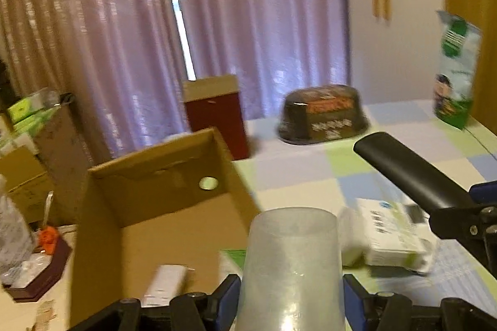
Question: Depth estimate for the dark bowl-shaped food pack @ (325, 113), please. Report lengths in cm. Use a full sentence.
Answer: The estimated depth of the dark bowl-shaped food pack @ (325, 113) from the camera is 61.2 cm.

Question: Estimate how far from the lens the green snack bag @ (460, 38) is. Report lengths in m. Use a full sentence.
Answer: Relative to the camera, the green snack bag @ (460, 38) sits at a depth of 0.539 m.

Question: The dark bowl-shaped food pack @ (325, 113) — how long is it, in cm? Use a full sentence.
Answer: The longest side of the dark bowl-shaped food pack @ (325, 113) is approximately 17.6 cm.

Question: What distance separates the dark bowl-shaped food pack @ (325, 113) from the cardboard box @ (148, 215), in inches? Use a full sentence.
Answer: The dark bowl-shaped food pack @ (325, 113) and the cardboard box @ (148, 215) are 15.6 in apart.

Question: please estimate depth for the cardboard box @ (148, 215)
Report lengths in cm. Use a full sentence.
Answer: The cardboard box @ (148, 215) sits 48.8 cm from the camera.

